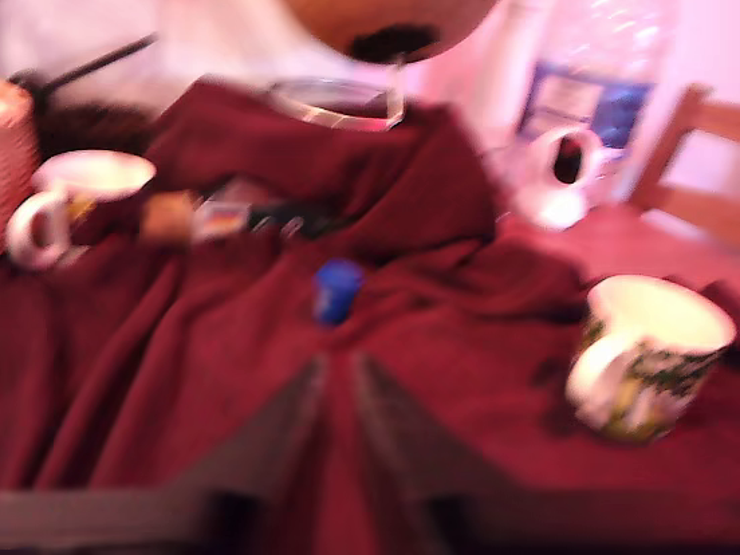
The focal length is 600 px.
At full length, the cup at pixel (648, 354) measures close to 12 centimeters.
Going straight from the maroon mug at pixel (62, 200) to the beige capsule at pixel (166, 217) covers 9 centimeters.
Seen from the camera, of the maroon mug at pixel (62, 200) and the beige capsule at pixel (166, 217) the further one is the beige capsule.
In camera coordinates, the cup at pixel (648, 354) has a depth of 37 centimeters.
